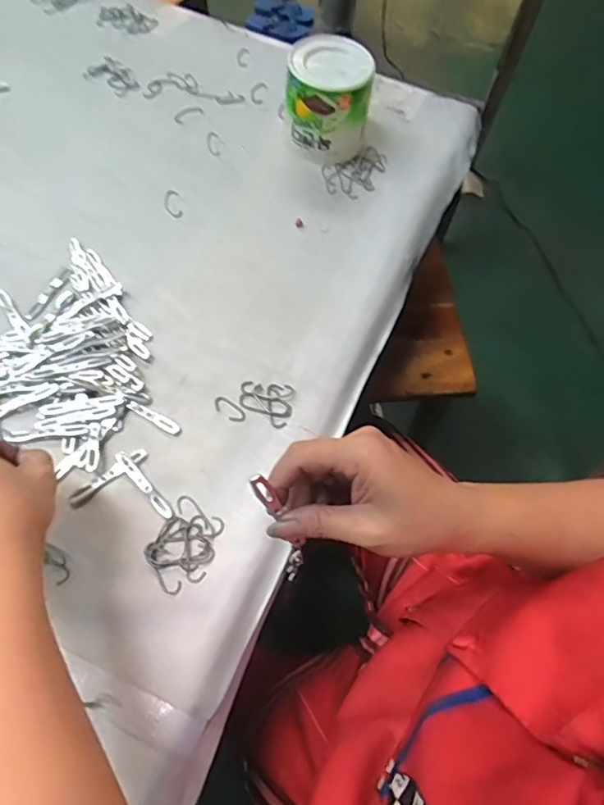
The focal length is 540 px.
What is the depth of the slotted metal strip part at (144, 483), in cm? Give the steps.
Edges: (123, 452), (169, 519)
Real size ≈ 6.6 cm
Apparent size = √((169 - 123)² + (519 - 452)²) = 81 px
Depth = focal length · real size / apparent size = 540 · 6.6 / 81 = 44.0 cm
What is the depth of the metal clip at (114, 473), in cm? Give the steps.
Edges: (68, 497), (155, 490)
Real size ≈ 7.1 cm
Apparent size = √((155 - 68)² + (497 - 490)²) = 87 px
Depth = focal length · real size / apparent size = 540 · 7.1 / 87 = 44.1 cm
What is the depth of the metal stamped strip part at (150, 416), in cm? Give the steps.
Edges: (128, 403), (180, 433)
Real size ≈ 5.3 cm
Apparent size = √((180 - 128)² + (433 - 403)²) = 60 px
Depth = focal length · real size / apparent size = 540 · 5.3 / 60 = 47.7 cm
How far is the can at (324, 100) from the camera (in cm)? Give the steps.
Edges: (329, 34), (329, 165)
Real size ≈ 14.9 cm
Apparent size = 165 - 34 = 131 px
Depth = focal length · real size / apparent size = 540 · 14.9 / 131 = 61.4 cm
